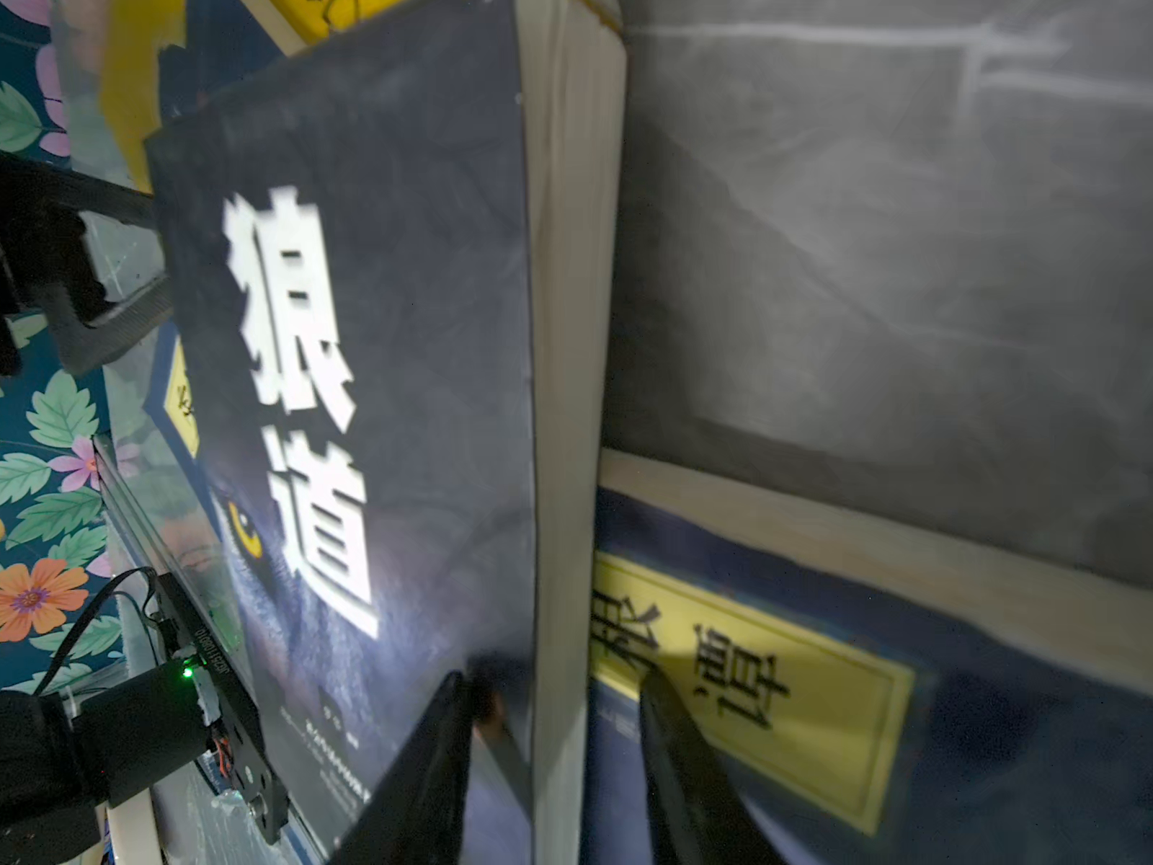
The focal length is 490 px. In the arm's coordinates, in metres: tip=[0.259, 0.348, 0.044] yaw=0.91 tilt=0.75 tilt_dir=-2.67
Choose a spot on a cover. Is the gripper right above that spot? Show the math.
Cover: pixel (339, 184)
Where the gripper would land: (545, 694)
Error right in the image ~ -0.028 m
Error up in the image ~ 0.087 m
Image right, in the arm's axes = (cos(yaw), sin(yaw)) = (cos(0.91), sin(0.91)) = (0.614, 0.790)
Image up, in the arm's axes = (-sin(yaw), cos(yaw)) = (-0.790, 0.614)
Move = error right * image right + error up * image up = -0.028 * (0.614, 0.790) + 0.087 * (-0.790, 0.614) = (-0.086, 0.031) m
New position = tip + move = (0.259, 0.348) + (-0.086, 0.031) = (0.173, 0.379) m
Length of the move = sqrt((-0.086)**2 + 0.031**2) = 0.091 m
Lined up (within 0.02 m)? 0.091 >= 0.02, so no
